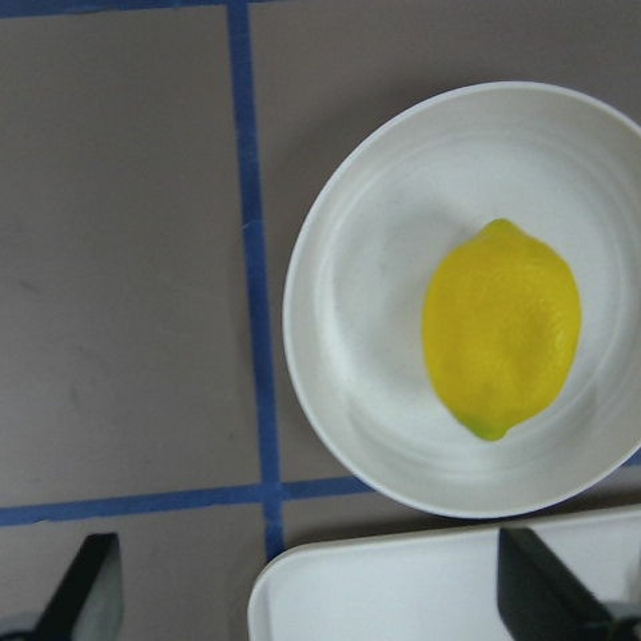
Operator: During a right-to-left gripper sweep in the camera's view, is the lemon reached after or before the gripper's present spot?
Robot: before
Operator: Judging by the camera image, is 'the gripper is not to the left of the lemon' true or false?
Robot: false
